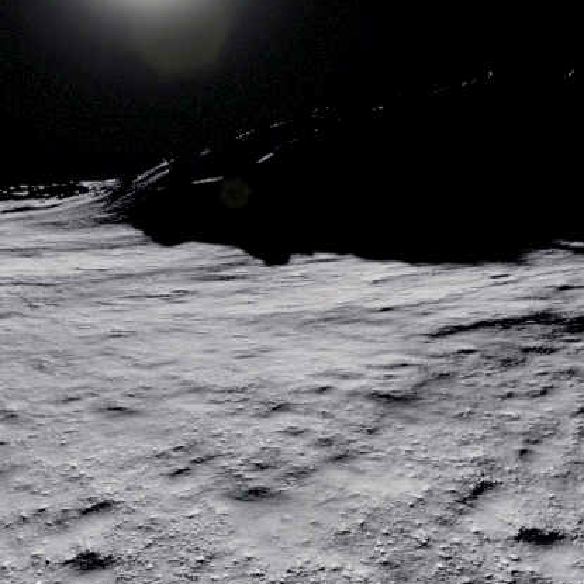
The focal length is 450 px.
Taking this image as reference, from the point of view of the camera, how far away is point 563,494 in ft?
23.7

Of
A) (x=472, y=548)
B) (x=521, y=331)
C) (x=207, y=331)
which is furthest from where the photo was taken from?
(x=207, y=331)

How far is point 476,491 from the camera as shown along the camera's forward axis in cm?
729

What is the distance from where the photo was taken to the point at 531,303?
15767 mm

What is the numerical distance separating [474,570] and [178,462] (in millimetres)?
4721

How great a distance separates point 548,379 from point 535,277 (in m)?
8.50

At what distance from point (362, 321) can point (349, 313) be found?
0.98 m

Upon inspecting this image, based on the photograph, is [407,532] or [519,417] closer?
[407,532]

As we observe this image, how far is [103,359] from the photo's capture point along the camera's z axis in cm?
1272

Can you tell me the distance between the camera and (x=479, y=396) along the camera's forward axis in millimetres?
10277

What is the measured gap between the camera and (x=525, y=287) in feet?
56.8

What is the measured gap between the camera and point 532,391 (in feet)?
34.1

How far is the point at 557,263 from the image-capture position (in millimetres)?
19513

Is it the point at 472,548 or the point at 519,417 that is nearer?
the point at 472,548

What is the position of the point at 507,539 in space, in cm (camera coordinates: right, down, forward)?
(279, 323, 635)

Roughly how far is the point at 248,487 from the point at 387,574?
7.98ft

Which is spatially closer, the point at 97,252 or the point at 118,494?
the point at 118,494

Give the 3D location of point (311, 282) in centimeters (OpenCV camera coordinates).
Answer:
(86, -49, 2151)

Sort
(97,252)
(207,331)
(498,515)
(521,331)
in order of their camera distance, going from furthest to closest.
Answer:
(97,252) > (207,331) > (521,331) > (498,515)

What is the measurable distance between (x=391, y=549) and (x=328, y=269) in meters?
18.0

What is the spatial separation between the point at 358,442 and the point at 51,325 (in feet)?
41.2

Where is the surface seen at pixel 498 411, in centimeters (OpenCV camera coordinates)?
(413, 239, 962)

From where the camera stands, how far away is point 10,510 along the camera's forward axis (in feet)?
22.1
